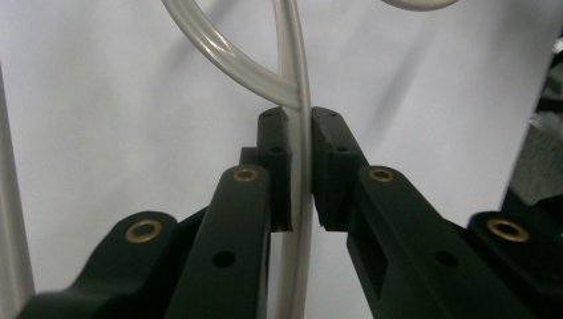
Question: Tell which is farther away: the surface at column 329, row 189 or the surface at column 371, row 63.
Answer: surface at column 371, row 63

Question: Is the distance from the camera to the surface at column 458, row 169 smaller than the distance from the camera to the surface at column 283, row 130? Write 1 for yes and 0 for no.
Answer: 0

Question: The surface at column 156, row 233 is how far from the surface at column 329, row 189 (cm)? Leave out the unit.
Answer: 4.9

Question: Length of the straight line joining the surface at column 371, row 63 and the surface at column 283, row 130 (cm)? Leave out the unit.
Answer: 12.0

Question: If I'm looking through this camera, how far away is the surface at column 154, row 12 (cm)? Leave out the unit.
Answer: 16.2

